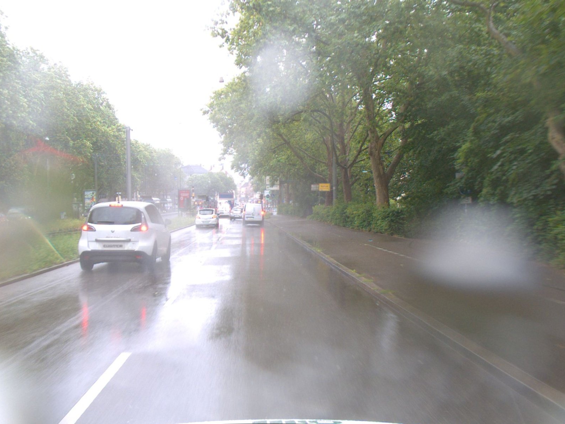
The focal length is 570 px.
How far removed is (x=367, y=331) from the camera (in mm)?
7383

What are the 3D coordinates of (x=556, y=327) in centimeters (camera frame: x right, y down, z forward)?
(325, 130, 687)

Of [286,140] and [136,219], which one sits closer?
[136,219]

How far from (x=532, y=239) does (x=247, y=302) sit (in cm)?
926

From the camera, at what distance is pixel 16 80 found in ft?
181

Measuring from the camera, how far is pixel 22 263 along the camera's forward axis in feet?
41.4

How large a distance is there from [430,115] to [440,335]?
63.3ft

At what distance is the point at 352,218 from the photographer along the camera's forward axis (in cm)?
3560

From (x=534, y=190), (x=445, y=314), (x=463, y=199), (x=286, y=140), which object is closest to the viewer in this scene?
(x=445, y=314)

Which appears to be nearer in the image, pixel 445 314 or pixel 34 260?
pixel 445 314

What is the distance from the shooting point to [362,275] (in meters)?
12.7

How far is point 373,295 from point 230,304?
9.33 feet

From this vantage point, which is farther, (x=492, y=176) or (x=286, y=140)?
(x=286, y=140)

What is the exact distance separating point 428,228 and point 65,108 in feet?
176

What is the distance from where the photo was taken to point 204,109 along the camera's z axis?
5030 centimetres

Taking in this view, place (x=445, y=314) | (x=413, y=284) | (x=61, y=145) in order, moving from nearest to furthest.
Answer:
(x=445, y=314)
(x=413, y=284)
(x=61, y=145)

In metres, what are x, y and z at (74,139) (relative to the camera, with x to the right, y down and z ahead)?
(-28.86, -9.63, 78.29)

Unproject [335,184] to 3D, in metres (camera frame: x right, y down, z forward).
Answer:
(4.38, -2.10, 46.86)

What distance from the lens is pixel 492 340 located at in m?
6.46

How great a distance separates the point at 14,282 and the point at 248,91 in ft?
77.0

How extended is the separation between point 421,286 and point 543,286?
2.08m

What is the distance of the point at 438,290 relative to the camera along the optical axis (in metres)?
10.0

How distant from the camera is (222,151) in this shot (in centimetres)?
4763
